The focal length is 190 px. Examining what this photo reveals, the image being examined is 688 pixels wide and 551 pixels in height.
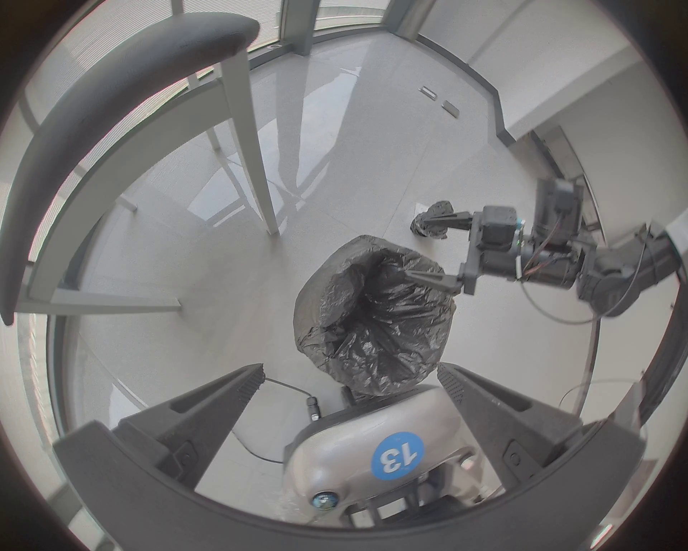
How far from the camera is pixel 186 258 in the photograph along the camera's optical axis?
1.316 feet

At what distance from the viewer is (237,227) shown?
44.6cm

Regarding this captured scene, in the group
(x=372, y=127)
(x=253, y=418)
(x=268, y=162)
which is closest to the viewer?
(x=253, y=418)

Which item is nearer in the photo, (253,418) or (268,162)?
(253,418)

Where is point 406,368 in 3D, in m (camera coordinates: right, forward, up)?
(0.103, 0.278, -0.151)

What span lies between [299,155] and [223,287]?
0.45 metres

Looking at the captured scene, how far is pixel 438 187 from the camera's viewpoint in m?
0.64

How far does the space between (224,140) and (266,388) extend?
764mm

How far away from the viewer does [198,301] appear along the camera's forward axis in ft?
1.31

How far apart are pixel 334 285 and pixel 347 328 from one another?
8.8 centimetres

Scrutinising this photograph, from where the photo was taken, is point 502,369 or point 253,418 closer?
point 253,418

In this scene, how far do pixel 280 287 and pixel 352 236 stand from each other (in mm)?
241

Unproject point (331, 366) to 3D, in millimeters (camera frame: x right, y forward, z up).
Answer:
(-16, 230, -118)

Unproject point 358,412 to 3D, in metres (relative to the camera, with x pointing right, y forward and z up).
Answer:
(0.026, 0.278, -0.236)

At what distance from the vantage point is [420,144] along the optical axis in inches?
25.64

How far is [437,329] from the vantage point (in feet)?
0.91

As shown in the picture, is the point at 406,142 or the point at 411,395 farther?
the point at 406,142

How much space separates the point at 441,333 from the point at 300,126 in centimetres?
73.2

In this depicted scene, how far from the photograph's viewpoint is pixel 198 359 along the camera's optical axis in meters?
0.38

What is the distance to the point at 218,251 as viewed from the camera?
427 millimetres

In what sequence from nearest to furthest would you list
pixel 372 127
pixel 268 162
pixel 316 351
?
pixel 316 351
pixel 268 162
pixel 372 127

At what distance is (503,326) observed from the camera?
0.65 meters

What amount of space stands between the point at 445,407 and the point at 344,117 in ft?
3.06
